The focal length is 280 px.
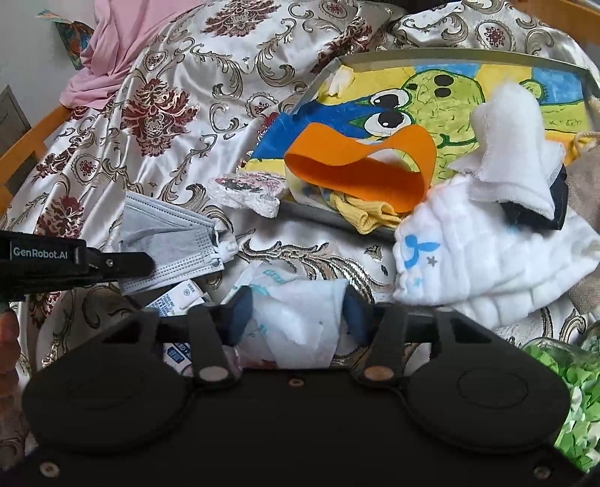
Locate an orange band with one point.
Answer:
(359, 165)

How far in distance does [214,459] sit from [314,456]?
0.02 m

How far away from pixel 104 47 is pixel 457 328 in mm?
1021

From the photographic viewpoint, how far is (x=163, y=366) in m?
0.06

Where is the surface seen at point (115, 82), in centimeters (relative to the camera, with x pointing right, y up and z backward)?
(-54.5, 45.7, -58.1)

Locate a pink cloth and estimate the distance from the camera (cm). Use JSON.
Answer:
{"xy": [124, 41], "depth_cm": 56.2}

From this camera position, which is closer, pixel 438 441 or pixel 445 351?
pixel 438 441

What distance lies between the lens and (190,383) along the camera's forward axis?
5.5 centimetres

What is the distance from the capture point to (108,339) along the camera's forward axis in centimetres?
6.7

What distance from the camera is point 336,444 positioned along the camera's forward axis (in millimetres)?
40

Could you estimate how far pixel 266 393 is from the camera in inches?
2.09

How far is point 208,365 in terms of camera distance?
61 mm

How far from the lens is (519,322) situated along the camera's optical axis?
131 mm

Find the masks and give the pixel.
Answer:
[176, 239]

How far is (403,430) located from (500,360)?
0.03 meters

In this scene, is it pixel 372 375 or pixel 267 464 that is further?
pixel 372 375

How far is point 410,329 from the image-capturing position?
84mm

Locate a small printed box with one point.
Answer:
(180, 295)

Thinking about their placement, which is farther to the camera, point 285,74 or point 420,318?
point 285,74

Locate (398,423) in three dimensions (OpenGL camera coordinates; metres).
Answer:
(0.019, -0.036, -0.043)
